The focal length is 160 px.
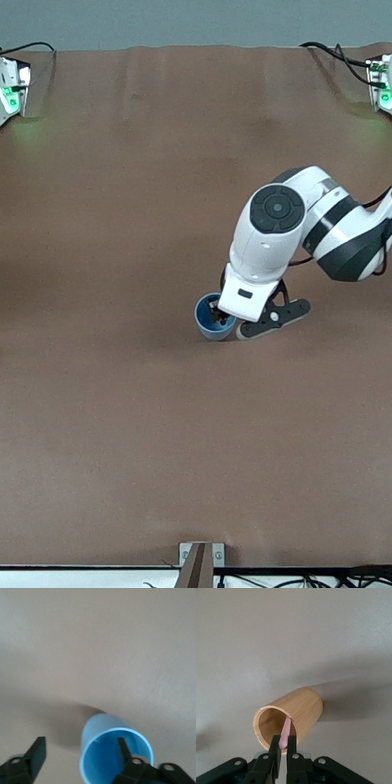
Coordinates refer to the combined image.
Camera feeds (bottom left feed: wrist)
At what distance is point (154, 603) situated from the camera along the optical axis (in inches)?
9.98

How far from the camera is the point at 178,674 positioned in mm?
270

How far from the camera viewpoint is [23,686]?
9.39 inches

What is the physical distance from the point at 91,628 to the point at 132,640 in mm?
65

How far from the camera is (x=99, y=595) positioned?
0.241 meters

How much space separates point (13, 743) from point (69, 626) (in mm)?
198

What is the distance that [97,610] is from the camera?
0.243m

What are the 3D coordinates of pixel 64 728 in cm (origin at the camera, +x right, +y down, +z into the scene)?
(-5.3, 6.6, 25.3)

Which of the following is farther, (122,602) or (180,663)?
(180,663)

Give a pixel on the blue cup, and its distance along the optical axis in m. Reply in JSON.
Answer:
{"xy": [102, 731], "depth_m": 0.152}

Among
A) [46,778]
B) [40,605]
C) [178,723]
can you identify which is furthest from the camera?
[178,723]

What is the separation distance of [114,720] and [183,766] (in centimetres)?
17.8

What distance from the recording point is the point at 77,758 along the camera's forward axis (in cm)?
26.1

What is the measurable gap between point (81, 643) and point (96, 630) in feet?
0.097

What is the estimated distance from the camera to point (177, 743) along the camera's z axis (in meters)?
0.281

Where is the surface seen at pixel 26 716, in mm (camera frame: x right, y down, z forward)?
(-110, 47, 243)

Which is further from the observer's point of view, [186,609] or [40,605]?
[186,609]

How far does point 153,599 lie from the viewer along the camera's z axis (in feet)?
0.829
